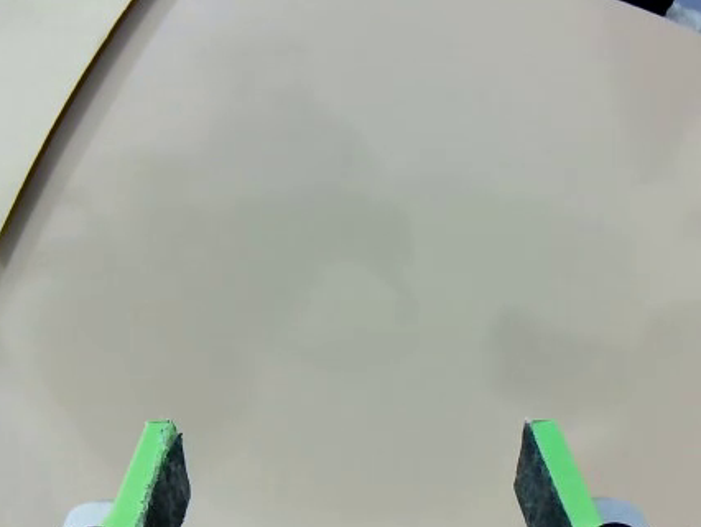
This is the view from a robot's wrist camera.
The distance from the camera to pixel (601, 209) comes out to 338 millimetres.
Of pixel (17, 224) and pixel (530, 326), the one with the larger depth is pixel (17, 224).
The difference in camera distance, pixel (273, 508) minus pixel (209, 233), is -52 millimetres.
